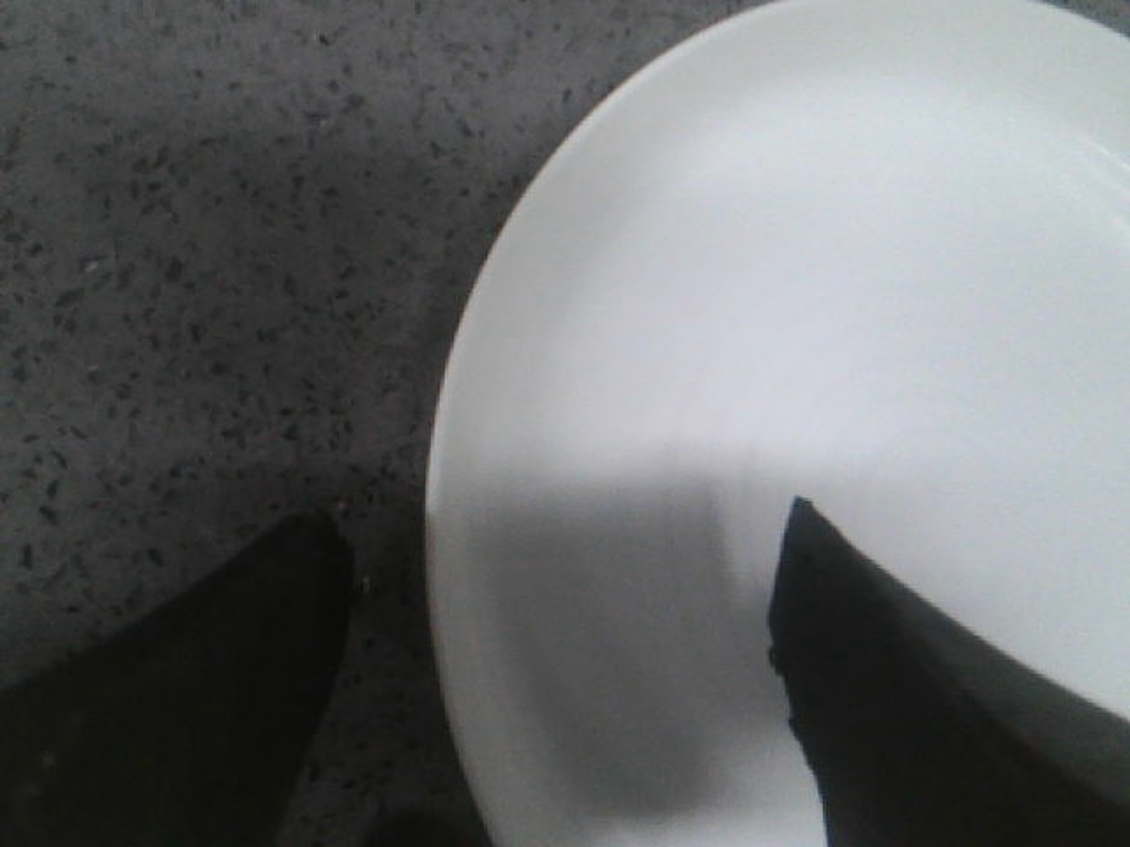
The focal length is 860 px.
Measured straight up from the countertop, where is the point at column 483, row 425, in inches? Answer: about 0.7 inches
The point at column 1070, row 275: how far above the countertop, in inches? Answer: about 0.0 inches
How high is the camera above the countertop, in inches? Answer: about 5.7 inches
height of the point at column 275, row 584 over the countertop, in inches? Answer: about 1.5 inches
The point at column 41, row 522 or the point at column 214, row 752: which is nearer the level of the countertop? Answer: the point at column 41, row 522
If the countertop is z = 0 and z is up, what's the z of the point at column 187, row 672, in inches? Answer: about 2.2 inches
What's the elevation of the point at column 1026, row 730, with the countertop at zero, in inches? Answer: about 3.2 inches
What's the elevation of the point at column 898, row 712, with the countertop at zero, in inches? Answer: about 2.6 inches
